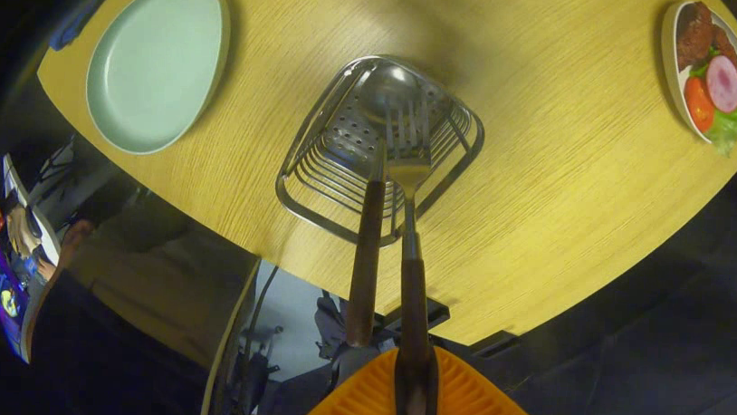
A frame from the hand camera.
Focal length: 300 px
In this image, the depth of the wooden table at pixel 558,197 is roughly 24.2 centimetres.
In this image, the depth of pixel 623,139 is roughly 19.3 centimetres.
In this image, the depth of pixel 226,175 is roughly 27.0 centimetres.
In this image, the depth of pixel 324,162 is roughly 25.0 centimetres.
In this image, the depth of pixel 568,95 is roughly 18.6 centimetres.
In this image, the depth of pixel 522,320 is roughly 36.1 centimetres.
